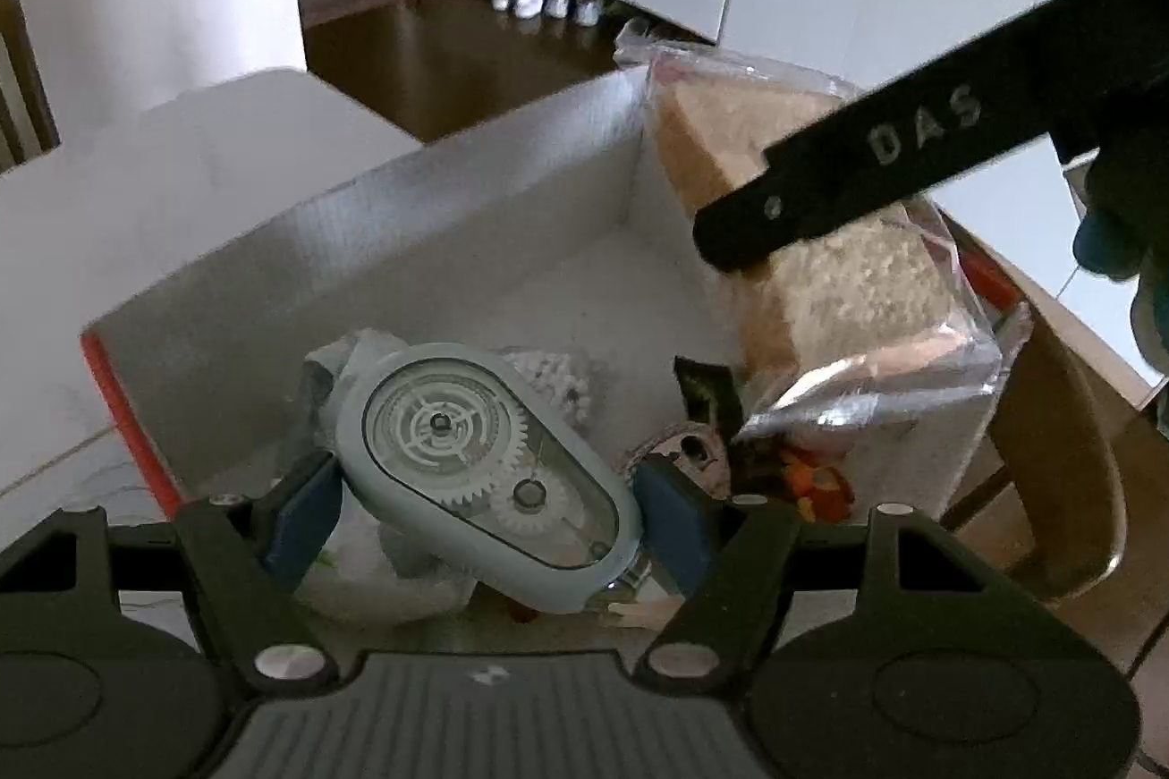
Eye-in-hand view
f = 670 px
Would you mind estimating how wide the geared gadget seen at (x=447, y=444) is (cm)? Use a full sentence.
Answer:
The breadth of the geared gadget seen at (x=447, y=444) is about 3.8 cm.
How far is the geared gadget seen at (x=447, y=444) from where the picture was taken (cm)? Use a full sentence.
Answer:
The range from the camera to the geared gadget seen at (x=447, y=444) is 13.6 cm.
